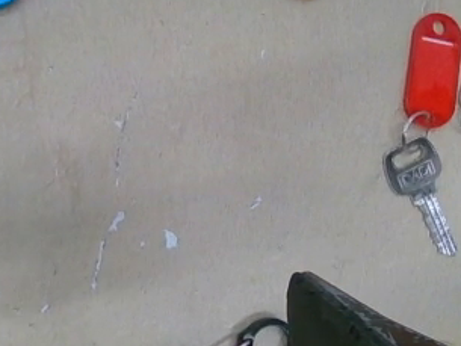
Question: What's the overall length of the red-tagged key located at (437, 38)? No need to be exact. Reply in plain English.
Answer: That's around 49 millimetres.

